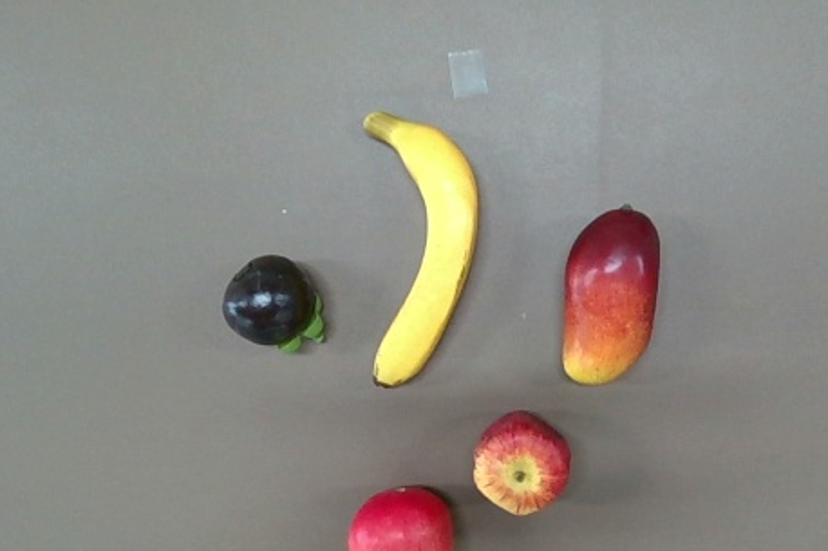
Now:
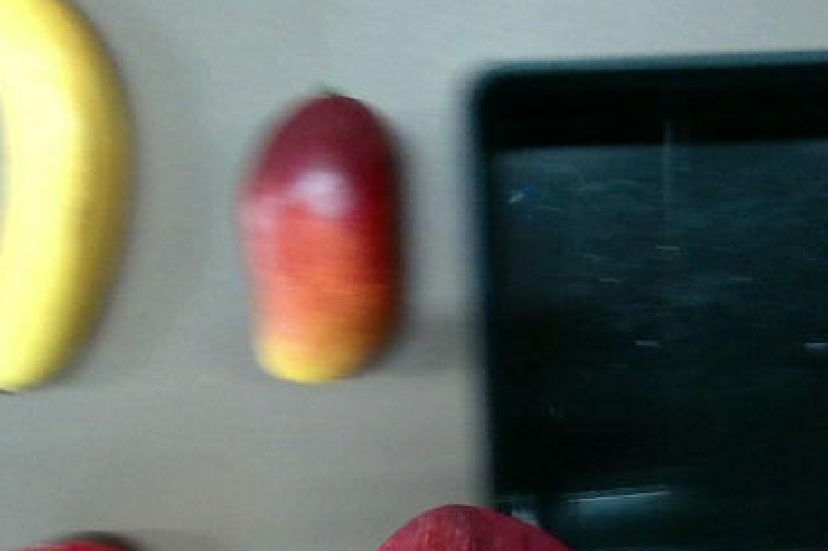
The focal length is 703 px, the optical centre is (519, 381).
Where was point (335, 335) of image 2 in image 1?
[619, 352]
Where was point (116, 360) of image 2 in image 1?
[447, 370]
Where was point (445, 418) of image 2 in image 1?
[661, 413]
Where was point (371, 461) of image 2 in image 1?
[609, 441]
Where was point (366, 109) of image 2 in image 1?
[645, 218]
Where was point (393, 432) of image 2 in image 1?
[625, 422]
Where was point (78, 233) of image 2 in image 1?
[458, 288]
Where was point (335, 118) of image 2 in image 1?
[631, 224]
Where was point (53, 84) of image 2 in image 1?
[458, 200]
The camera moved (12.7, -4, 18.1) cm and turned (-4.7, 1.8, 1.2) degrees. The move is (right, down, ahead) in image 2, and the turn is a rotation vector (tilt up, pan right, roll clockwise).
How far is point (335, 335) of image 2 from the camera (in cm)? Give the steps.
Match in image 1: (619, 352)
Lens distortion: small
With the camera's turn undone = (619, 352) rotated by (4.7, -1.8, -1.2) degrees = (596, 292)
Parallax in x = 596 - 335 = 261 px
Pixels from centre = 596 - 519 = 77 px
Depth = (focal length * move right - pixels from centre * move ahead) / parallax = (703 * 12.7 - 77 * 18.1) / 261 = (8928.1 - 1393.7) / 261 = 7534.4 / 261 = 28.9 cm
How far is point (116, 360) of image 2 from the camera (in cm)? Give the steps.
Match in image 1: (447, 370)
Lens distortion: small
With the camera's turn undone = (447, 370) rotated by (4.7, -1.8, -1.2) degrees = (423, 314)
Parallax in x = 423 - 116 = 307 px
Pixels from centre = 423 - 519 = -96 px
Depth = (focal length * move right - pixels from centre * move ahead) / parallax = (703 * 12.7 - (-96) * 18.1) / 307 = (8928.1 - (-1737.6)) / 307 = 10665.7 / 307 = 34.7 cm
